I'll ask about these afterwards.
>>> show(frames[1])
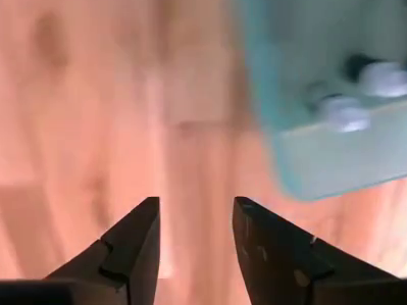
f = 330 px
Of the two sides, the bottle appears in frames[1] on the right.
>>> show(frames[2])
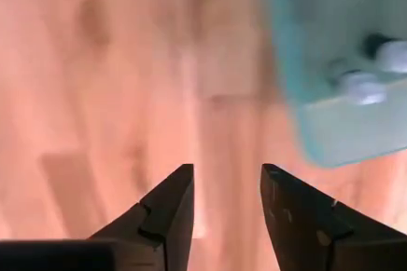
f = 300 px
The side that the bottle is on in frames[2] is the right.
